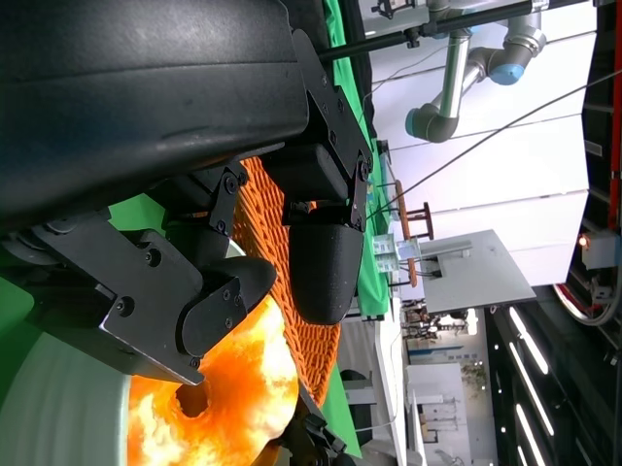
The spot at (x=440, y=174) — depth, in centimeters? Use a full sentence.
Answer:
The z-distance from the camera to the spot at (x=440, y=174) is 187.3 centimeters.
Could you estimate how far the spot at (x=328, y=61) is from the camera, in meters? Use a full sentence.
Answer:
The depth of the spot at (x=328, y=61) is 0.807 meters.
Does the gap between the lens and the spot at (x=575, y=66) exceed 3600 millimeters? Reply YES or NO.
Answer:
NO
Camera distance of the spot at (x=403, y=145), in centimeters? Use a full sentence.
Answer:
In camera coordinates, the spot at (x=403, y=145) has a depth of 188.5 centimeters.
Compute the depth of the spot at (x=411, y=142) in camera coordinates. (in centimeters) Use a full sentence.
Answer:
The estimated depth of the spot at (x=411, y=142) from the camera is 186.7 centimeters.
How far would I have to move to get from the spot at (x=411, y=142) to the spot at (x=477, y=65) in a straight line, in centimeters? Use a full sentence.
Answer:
As the crow flies, the spot at (x=411, y=142) to the spot at (x=477, y=65) is 48.4 centimeters.
